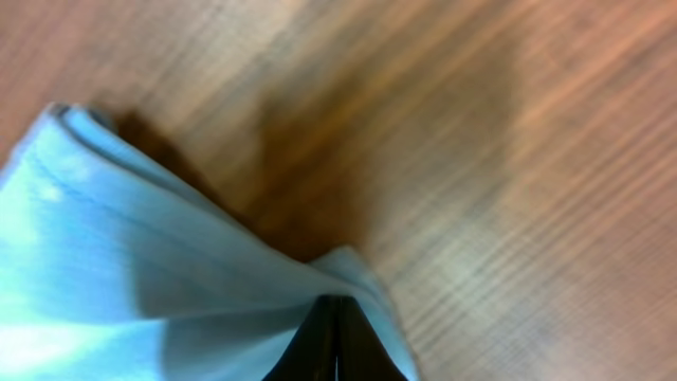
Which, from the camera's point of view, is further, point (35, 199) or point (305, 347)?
point (35, 199)

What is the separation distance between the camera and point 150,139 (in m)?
0.086

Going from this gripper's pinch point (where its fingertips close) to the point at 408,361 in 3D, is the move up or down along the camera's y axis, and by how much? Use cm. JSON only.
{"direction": "down", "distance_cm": 1.9}

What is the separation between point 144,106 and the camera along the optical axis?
0.083 metres

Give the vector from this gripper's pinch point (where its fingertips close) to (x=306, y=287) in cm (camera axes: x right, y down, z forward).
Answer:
(-0.8, -0.8, 0.1)

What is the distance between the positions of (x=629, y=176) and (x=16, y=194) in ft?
0.534

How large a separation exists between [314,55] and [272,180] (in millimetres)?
33

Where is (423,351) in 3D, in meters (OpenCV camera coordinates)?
(0.027, 0.051, 0.106)

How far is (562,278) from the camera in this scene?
102mm

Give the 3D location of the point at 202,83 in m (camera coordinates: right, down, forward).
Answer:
(-0.032, -0.026, 0.083)

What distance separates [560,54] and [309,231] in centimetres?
7.8

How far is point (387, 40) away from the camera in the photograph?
82 mm

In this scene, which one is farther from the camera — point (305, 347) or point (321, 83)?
point (321, 83)

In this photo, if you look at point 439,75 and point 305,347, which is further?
point 439,75

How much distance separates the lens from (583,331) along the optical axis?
0.107m

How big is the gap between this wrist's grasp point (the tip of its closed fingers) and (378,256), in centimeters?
2.0

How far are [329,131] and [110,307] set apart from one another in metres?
0.078

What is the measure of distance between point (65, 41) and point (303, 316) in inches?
3.58

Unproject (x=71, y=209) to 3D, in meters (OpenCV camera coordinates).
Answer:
(-0.068, 0.005, 0.087)

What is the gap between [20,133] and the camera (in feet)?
0.274

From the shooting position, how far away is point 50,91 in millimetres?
81

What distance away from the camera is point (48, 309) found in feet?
0.312

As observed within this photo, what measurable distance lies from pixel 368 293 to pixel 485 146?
0.052 metres

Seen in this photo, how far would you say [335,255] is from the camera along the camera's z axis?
3.77 inches

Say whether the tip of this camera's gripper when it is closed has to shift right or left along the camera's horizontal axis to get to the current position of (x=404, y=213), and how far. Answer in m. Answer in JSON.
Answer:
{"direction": "right", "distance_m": 0.019}
